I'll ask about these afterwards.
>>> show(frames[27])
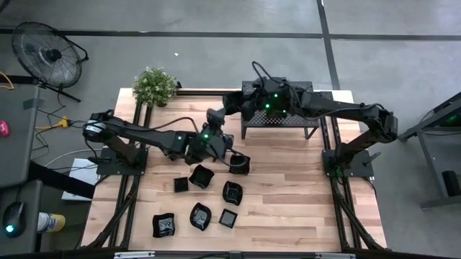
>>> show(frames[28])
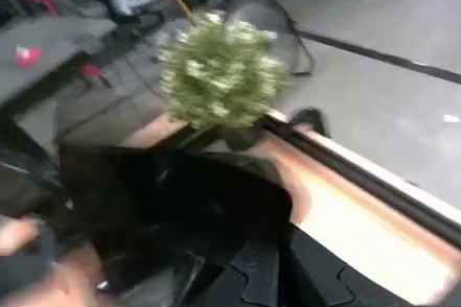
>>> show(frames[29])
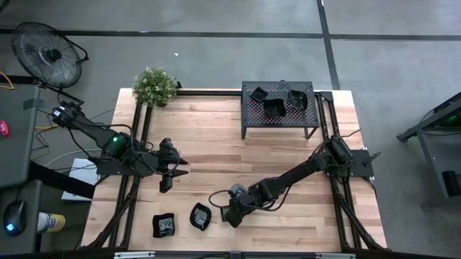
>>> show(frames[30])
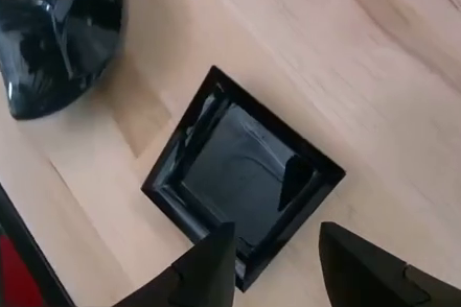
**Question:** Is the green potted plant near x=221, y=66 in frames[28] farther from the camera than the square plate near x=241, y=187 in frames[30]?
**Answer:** Yes

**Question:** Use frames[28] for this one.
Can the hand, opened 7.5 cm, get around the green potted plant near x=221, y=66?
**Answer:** No

